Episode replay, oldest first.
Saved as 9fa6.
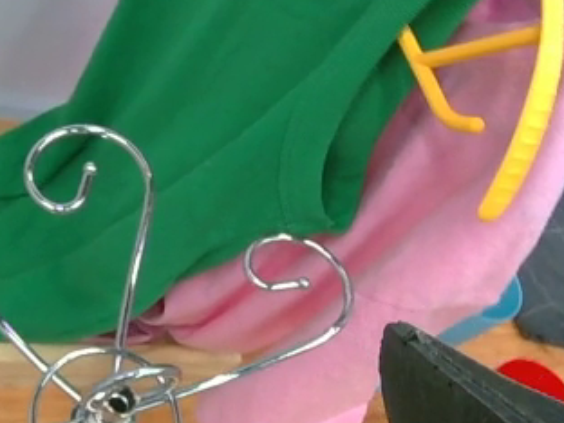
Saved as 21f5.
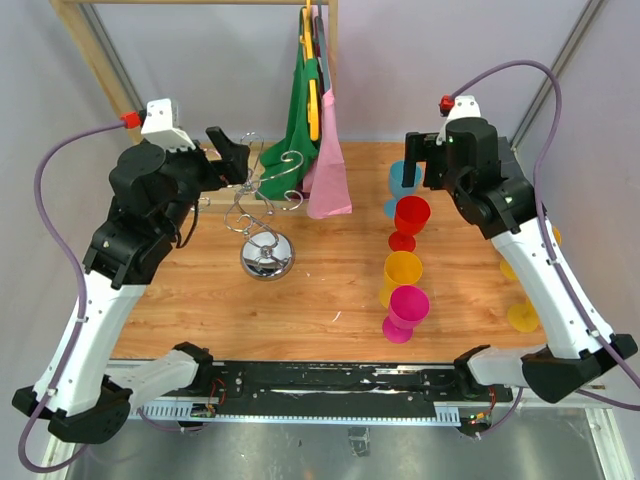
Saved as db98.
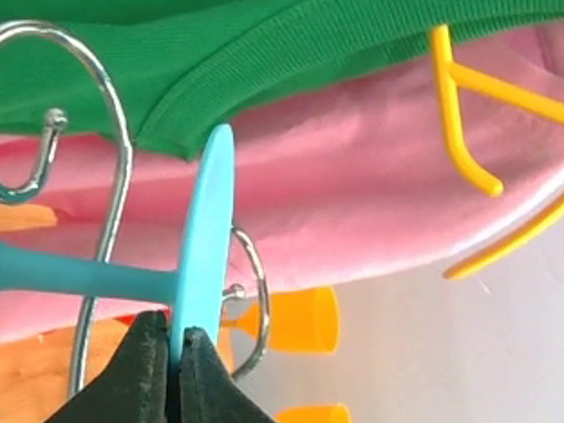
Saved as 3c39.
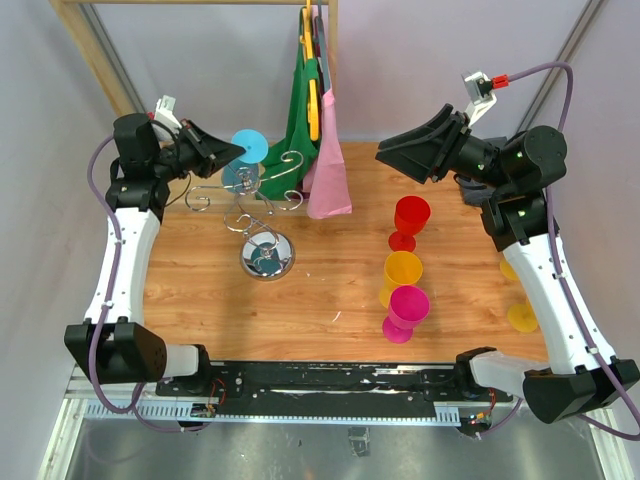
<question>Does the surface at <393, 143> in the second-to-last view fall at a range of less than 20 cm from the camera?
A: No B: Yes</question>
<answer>A: No</answer>
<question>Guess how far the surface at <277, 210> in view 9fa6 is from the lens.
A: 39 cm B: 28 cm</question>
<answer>A: 39 cm</answer>
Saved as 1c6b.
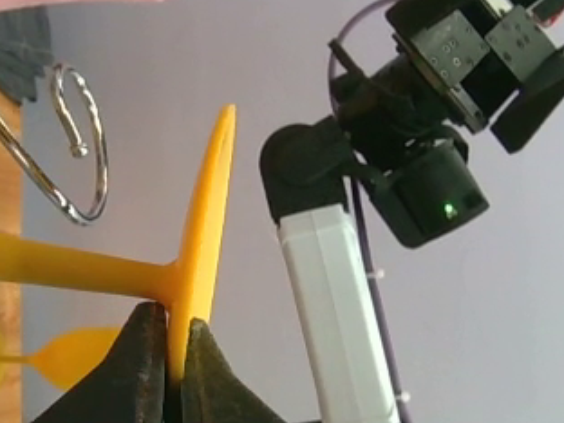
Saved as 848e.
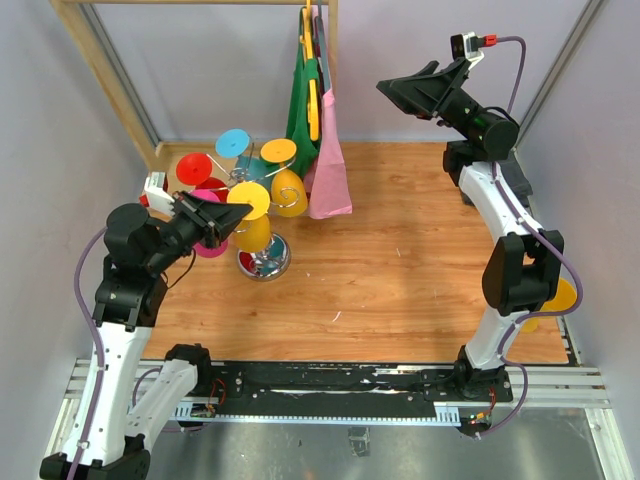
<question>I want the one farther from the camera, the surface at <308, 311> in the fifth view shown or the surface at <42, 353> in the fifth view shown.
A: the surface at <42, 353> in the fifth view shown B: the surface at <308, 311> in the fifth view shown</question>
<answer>A: the surface at <42, 353> in the fifth view shown</answer>
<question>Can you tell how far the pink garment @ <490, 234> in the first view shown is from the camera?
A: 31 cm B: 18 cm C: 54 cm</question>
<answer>A: 31 cm</answer>
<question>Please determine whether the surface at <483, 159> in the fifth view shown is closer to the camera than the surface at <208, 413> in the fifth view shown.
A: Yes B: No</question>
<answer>B: No</answer>
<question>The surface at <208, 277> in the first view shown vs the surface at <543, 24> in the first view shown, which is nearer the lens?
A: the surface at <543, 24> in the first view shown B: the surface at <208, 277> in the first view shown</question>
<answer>A: the surface at <543, 24> in the first view shown</answer>
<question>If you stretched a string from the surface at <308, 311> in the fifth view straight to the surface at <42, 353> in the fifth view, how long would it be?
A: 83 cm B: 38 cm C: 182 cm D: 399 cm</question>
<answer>B: 38 cm</answer>
